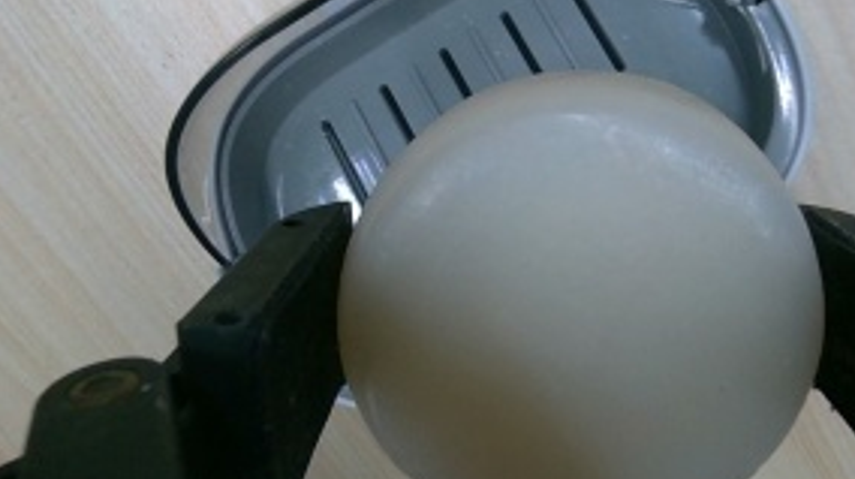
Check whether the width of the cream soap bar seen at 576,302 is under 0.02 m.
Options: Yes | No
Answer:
No
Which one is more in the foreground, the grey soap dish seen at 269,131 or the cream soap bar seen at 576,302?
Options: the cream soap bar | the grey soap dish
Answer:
the cream soap bar
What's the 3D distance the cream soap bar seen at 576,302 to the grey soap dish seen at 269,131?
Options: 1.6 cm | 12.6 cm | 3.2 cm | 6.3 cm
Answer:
12.6 cm
